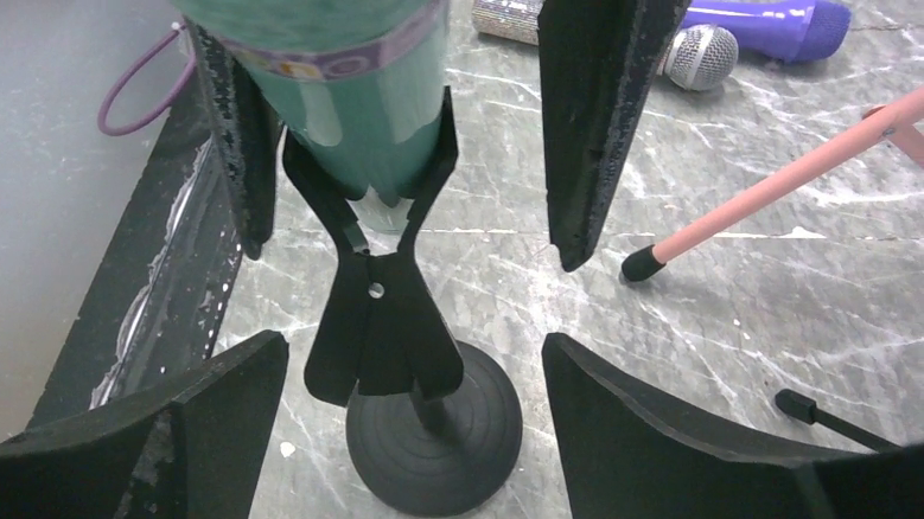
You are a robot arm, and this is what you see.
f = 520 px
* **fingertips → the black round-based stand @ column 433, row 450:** 18cm
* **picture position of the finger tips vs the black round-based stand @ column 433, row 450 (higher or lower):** Higher
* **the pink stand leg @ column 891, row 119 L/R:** Right
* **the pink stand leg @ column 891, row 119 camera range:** 24cm
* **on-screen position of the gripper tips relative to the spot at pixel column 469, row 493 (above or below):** Above
